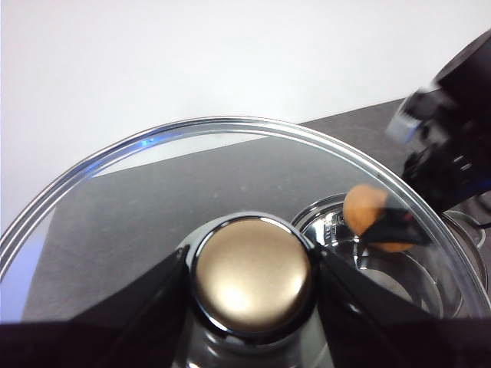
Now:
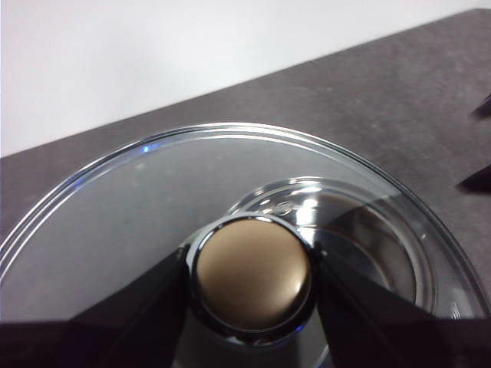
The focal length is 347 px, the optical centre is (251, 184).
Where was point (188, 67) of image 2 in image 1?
[265, 105]
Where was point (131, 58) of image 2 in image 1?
[220, 96]
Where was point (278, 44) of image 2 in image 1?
[345, 90]
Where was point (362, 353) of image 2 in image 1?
on the gripper
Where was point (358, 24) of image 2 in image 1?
[420, 76]
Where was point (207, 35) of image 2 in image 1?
[284, 80]
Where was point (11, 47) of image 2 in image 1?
[132, 82]
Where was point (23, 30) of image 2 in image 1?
[143, 70]
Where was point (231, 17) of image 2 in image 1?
[305, 66]
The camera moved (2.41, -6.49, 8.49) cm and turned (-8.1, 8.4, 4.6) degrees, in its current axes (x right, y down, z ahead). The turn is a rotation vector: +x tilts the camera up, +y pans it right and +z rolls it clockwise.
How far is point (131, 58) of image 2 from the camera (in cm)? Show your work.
In image 1: (220, 96)
Lens distortion: small
With the camera's turn undone = (220, 96) rotated by (8.1, -8.4, -4.6) degrees = (155, 43)
Disparity in x = 155 - 131 = 24 px
Pixels from centre = 155 - 251 = -96 px
Depth = (focal length · move right - pixels from centre · move ahead) / disparity = (347 · 2.41 - (-96) · 8.49) / 24 = (836.27 - (-815.04)) / 24 = 1651.31 / 24 = 68.8 cm
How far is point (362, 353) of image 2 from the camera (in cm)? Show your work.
In image 1: it moves with the camera, so can't triangulate
Depth ≈ 8.5 cm
